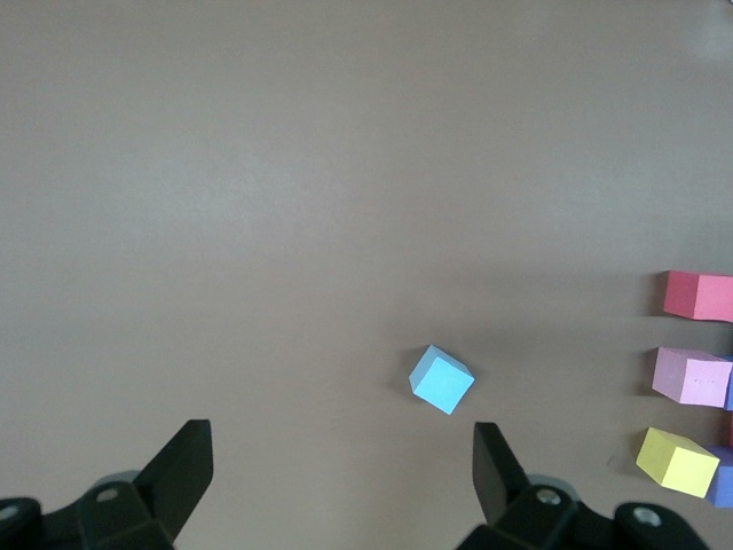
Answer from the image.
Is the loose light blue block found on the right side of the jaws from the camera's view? yep
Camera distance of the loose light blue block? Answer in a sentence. The loose light blue block sits about 58.6 cm away.
